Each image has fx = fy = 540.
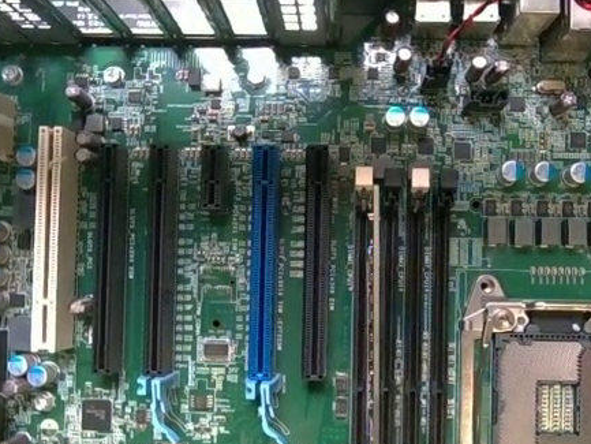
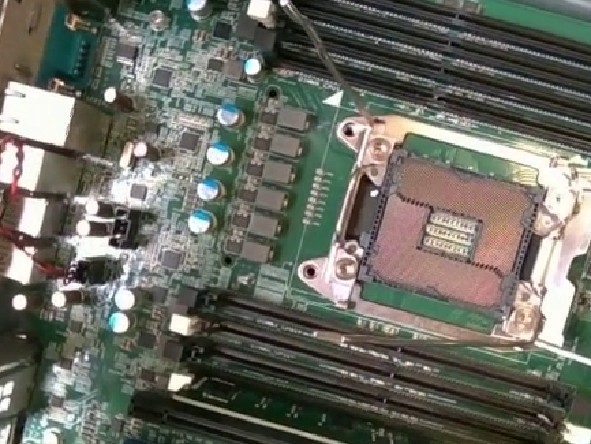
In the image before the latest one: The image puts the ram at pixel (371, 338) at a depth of 0.206 metres.
